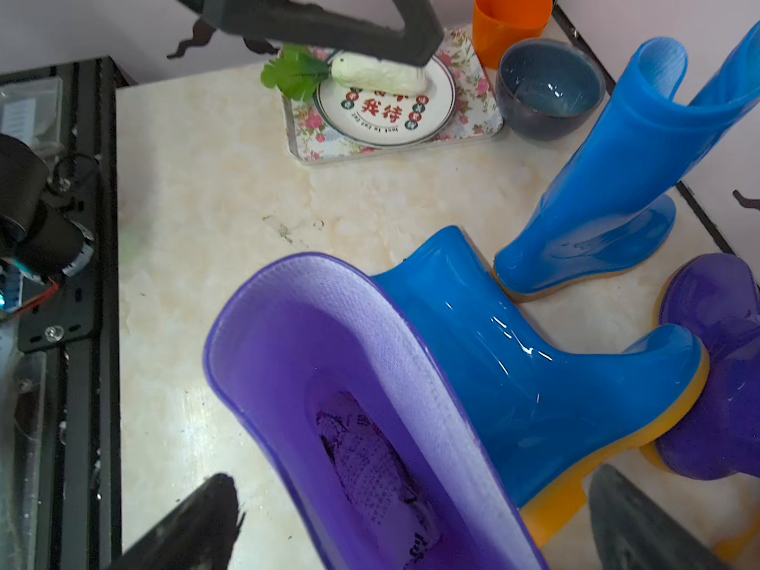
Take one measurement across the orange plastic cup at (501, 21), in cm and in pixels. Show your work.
True span ≈ 10.8 cm
Edges: (473, 19), (545, 25)
Span in pixels = sqrt((545 - 473)^2 + (25 - 19)^2) = 72 px
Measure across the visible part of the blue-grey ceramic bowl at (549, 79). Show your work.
True span ≈ 14.2 cm
Edges: (510, 127), (576, 50)
Span in pixels = sqrt((576 - 510)^2 + (127 - 50)^2) = 101 px
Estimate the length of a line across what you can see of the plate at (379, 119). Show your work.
True span ≈ 18.7 cm
Edges: (325, 121), (456, 93)
Span in pixels = sqrt((456 - 325)^2 + (121 - 93)^2) = 134 px
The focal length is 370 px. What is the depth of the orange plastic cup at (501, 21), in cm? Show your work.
Distance from the camera = focal length * true span / span in pixels = 370 * 10.8 / 72 = 55.5 cm
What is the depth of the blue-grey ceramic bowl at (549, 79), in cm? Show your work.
Distance from the camera = focal length * true span / span in pixels = 370 * 14.2 / 101 = 52.0 cm
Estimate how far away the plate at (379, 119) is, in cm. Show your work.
Distance from the camera = focal length * true span / span in pixels = 370 * 18.7 / 134 = 51.6 cm
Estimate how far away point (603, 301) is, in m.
0.435
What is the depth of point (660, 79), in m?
0.198
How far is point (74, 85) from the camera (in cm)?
52.2
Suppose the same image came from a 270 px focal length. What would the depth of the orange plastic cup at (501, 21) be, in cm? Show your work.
Distance from the camera = focal length * true span / span in pixels = 270 * 10.8 / 72 = 40.5 cm
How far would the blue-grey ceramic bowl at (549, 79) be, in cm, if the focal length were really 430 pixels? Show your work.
Distance from the camera = focal length * true span / span in pixels = 430 * 14.2 / 101 = 60.5 cm
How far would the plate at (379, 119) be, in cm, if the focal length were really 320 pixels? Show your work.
Distance from the camera = focal length * true span / span in pixels = 320 * 18.7 / 134 = 44.7 cm
